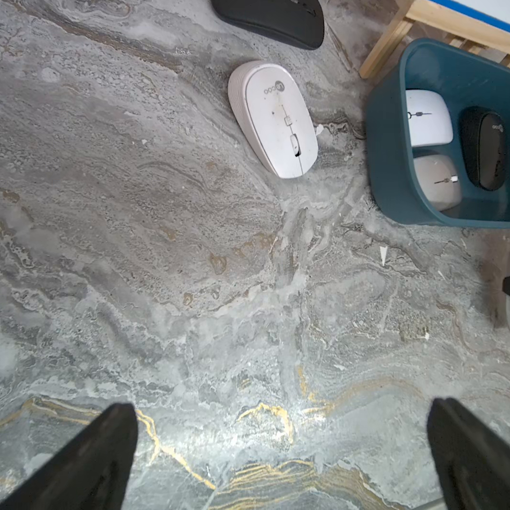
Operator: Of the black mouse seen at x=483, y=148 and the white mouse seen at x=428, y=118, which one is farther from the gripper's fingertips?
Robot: black mouse
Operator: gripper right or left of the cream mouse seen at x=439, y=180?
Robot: left
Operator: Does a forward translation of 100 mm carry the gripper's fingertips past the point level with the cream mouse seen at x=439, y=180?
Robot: No.
